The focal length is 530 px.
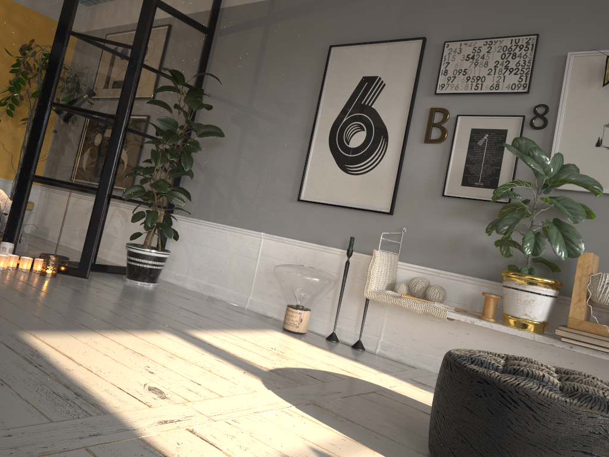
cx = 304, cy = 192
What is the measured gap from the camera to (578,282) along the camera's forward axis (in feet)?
8.27

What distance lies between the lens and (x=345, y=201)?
3720 mm

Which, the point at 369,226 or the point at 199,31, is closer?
the point at 369,226

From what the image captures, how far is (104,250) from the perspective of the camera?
174 inches

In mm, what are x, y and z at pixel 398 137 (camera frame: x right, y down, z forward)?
(638, -374, 3561)

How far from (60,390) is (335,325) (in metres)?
2.07

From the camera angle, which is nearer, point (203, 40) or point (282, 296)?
point (282, 296)

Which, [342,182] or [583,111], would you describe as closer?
[583,111]

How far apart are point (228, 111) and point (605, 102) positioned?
298cm

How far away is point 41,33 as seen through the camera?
6.38 metres

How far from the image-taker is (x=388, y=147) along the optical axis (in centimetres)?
359

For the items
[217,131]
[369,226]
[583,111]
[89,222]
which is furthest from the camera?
[217,131]

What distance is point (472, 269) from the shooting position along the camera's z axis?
3105 mm

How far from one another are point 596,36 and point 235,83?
2.87 meters

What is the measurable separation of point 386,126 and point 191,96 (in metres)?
1.63

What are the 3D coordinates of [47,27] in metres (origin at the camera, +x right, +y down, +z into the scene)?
(-3.14, -2.02, 6.42)

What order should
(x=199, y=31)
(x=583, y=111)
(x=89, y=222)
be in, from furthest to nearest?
(x=199, y=31) → (x=89, y=222) → (x=583, y=111)

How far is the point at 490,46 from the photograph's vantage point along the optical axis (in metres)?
3.29

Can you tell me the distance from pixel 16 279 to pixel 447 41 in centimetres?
315

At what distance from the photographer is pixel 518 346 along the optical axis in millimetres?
2870

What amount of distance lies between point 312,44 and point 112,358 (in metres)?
2.97

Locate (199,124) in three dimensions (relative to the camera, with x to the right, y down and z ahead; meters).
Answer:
(-0.77, -0.50, 3.88)

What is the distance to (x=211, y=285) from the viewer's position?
14.4 feet
